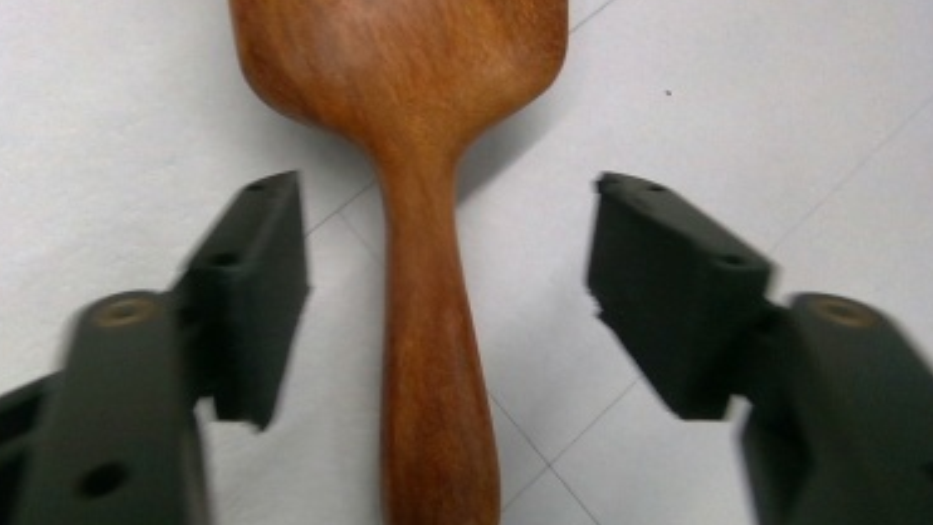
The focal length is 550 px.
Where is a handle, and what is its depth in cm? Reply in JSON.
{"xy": [438, 445], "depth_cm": 11.4}
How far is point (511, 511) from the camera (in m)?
0.149
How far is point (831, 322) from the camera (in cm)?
7.1
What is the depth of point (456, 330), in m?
0.120
